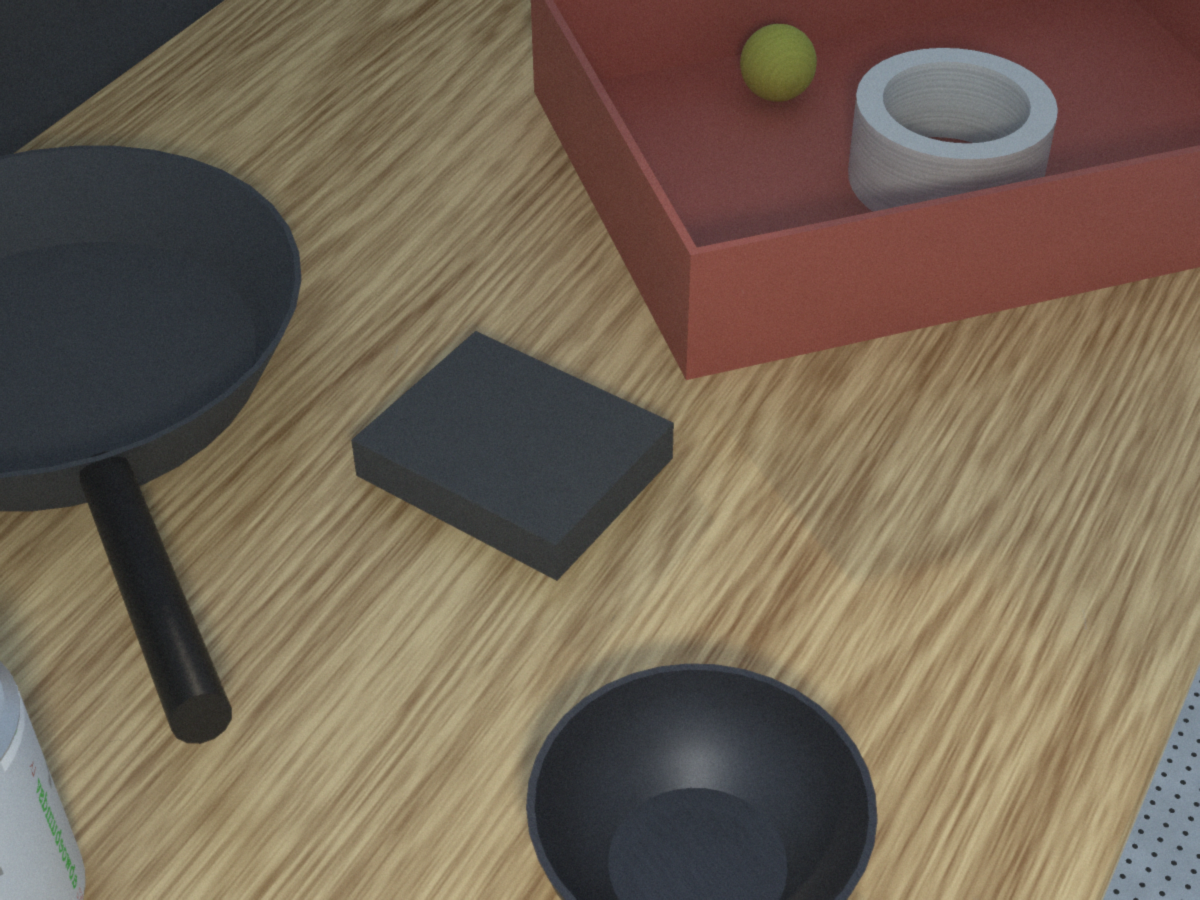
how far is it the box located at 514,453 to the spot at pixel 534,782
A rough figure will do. 0.19 m
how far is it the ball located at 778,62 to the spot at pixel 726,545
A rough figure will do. 0.33 m
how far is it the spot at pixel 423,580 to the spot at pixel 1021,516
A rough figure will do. 0.26 m
